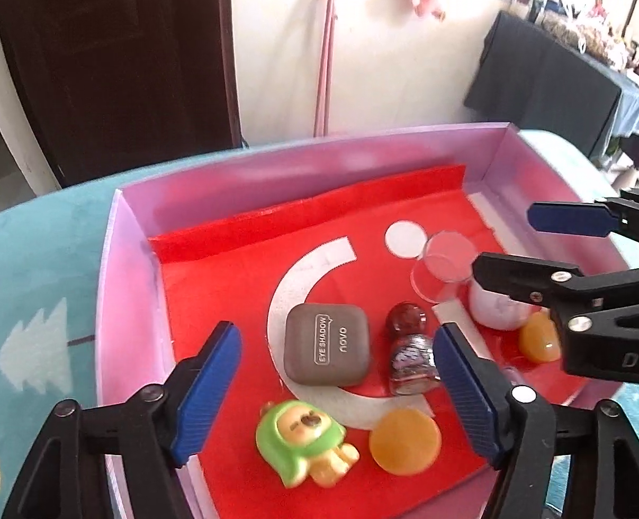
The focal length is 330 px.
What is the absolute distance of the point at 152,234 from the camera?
8.06 inches

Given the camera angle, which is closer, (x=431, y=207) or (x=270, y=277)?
(x=270, y=277)

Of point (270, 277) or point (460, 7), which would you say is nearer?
point (270, 277)

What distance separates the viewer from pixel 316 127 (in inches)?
48.44

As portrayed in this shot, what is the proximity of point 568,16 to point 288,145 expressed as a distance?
4.958 ft

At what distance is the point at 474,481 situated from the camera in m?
0.14

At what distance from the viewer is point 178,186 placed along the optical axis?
7.35 inches

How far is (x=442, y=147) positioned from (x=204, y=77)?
724mm

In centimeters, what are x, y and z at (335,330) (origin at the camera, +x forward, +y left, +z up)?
(17.9, -0.9, -4.0)

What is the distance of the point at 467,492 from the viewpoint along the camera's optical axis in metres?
0.14

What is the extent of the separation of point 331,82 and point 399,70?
293 millimetres

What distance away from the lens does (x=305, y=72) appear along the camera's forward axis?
106.0 cm

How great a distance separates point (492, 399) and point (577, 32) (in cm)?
150.1

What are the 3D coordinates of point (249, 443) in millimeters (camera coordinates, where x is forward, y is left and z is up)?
(156, 39, -101)

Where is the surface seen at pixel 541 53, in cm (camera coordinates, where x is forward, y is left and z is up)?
(83.3, -83.2, 77.2)

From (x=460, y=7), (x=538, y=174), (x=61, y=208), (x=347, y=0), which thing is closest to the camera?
(x=538, y=174)

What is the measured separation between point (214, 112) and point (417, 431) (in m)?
0.89

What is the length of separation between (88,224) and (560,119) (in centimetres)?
134.4

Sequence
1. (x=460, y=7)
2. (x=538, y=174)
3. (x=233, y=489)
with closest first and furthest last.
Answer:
(x=233, y=489), (x=538, y=174), (x=460, y=7)

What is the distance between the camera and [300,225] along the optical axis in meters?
0.23

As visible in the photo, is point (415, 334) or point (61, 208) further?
point (61, 208)

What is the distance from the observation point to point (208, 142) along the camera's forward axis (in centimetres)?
89.1

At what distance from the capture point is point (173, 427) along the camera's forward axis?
0.219 ft
